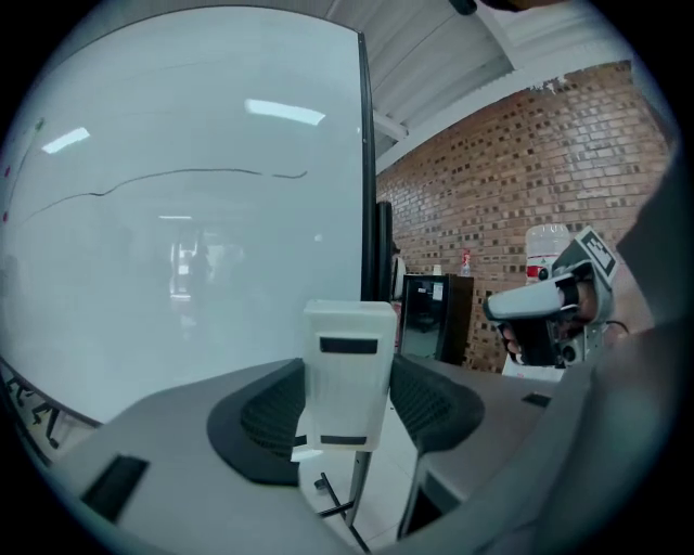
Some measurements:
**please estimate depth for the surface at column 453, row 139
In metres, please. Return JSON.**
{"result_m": 1.07}

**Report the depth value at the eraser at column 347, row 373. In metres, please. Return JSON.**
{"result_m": 0.08}

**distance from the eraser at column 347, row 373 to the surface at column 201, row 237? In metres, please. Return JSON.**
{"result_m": 0.16}

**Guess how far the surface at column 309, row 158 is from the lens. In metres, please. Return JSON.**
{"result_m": 0.16}

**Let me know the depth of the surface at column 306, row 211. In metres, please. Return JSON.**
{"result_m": 0.16}

